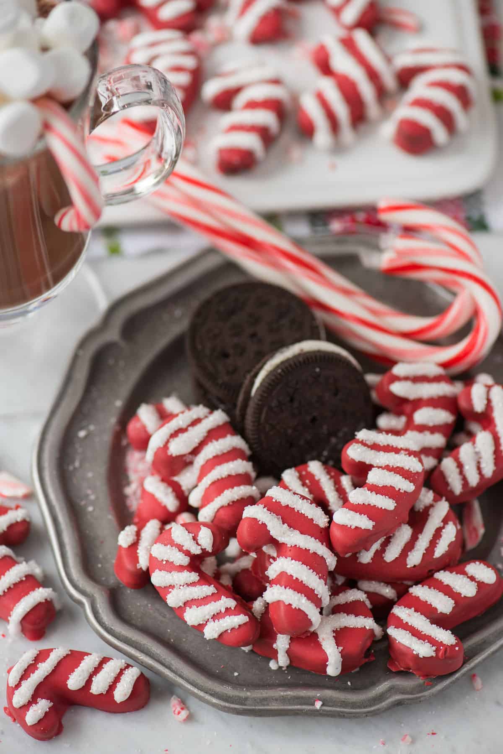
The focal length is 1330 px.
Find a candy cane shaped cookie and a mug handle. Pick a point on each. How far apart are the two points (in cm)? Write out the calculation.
Candy cane shaped cookie: at (291, 556), depth ≈ 46.8 cm
Mug handle: at (157, 148), depth ≈ 50.9 cm
Gap in the image plane ≈ 15.9 cm
Depth gap = 50.9 − 46.8 = 4.1 cm
Straight-line distance = √(gap in the image plane² + depth gap²) = √(15.9² + 4.1²) = 16.4 cm
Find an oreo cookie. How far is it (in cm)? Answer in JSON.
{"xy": [244, 334], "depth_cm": 54.1}
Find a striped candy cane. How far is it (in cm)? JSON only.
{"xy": [71, 170], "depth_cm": 43.2}
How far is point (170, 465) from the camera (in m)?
0.511
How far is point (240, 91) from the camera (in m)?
0.647
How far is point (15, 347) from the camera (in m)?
0.592
